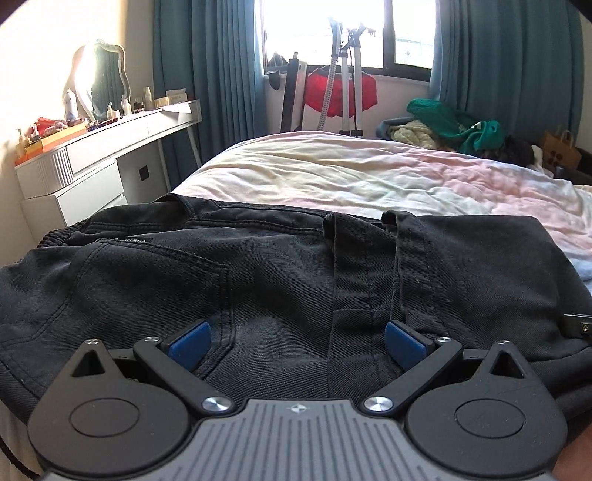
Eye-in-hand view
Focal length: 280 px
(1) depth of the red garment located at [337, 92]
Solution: About 118.9 centimeters.
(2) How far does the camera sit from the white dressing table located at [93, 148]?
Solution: Roughly 82.8 centimeters from the viewpoint.
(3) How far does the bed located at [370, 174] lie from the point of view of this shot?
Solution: Roughly 47.0 centimeters from the viewpoint.
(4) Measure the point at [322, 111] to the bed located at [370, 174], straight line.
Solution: Somewhere around 83.4 centimeters.
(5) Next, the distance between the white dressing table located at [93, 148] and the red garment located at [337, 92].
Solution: The distance is about 115.3 centimeters.
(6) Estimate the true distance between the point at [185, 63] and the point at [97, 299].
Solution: roughly 202.7 centimeters
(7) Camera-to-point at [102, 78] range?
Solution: Roughly 105.5 centimeters.
